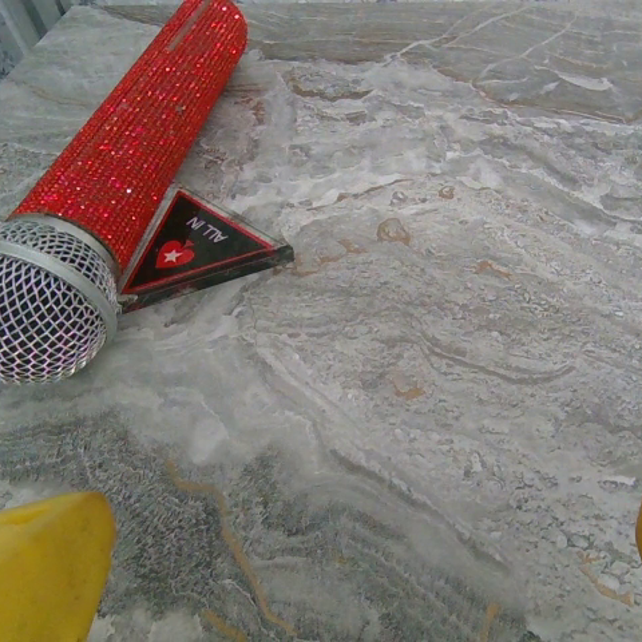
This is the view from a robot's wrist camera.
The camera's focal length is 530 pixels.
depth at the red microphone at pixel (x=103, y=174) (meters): 0.19
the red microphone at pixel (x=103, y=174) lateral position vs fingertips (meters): left by 0.10
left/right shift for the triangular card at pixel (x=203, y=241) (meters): left by 0.06
